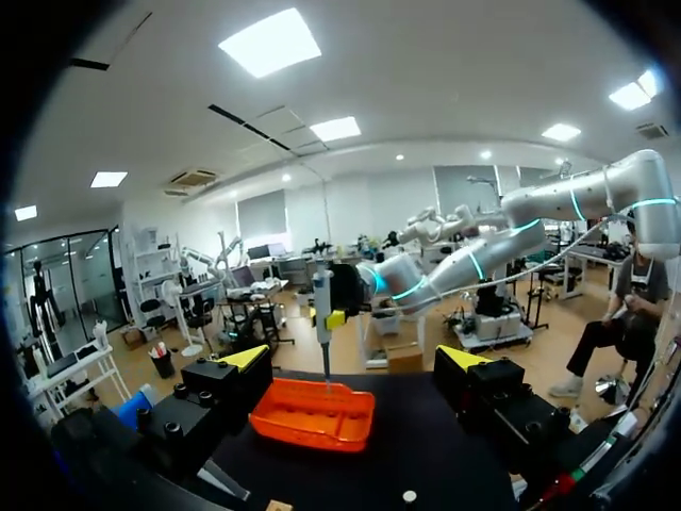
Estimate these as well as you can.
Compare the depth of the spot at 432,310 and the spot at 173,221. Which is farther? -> The spot at 173,221.
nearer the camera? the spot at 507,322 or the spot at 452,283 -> The spot at 452,283.
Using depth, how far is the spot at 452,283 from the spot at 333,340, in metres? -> Approximately 2.19 m.
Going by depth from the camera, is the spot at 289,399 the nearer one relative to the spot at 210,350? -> Yes.
